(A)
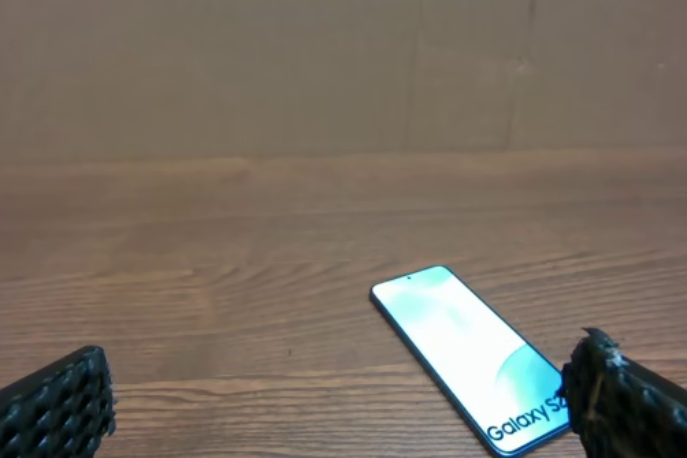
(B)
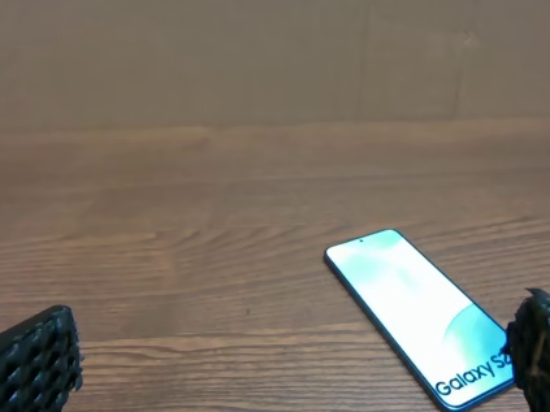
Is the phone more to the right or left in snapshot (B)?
Right

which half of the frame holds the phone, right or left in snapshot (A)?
Right

